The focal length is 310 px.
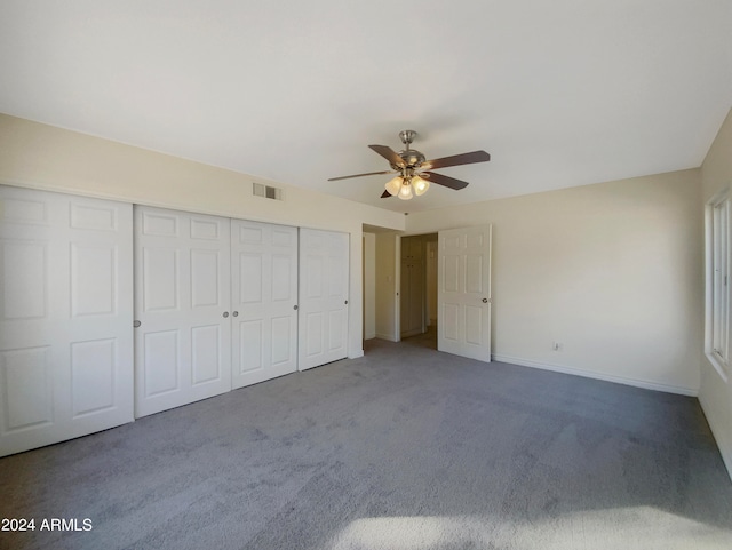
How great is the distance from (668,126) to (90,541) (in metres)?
4.52

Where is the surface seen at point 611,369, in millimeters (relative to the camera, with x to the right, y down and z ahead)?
(2981, 1153, 3781)

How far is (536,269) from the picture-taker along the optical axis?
430cm

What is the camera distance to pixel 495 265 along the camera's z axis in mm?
4684

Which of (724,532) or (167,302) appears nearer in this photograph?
(724,532)

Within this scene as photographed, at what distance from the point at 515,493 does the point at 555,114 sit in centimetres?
251

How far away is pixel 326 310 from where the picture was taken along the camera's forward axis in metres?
4.50

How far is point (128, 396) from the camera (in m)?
2.74

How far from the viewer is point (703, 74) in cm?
177

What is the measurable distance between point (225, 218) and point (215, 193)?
28 centimetres

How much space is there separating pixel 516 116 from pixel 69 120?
3276mm

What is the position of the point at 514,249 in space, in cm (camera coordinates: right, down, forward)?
(214, -36, 450)

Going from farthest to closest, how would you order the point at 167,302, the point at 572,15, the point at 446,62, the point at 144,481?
the point at 167,302, the point at 144,481, the point at 446,62, the point at 572,15

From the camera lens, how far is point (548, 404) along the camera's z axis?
313 centimetres

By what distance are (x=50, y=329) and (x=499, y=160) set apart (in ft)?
13.5

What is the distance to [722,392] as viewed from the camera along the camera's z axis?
2.37 m

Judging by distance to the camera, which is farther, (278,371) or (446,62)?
(278,371)

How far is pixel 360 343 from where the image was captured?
4910mm

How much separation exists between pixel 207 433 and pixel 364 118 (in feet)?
9.14

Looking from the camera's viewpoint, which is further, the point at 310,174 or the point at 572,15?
the point at 310,174

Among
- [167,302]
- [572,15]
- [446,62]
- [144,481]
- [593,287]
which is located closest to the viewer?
[572,15]

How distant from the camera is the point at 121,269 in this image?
2.67m

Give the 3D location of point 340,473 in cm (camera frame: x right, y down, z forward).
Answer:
(-17, 132, 206)
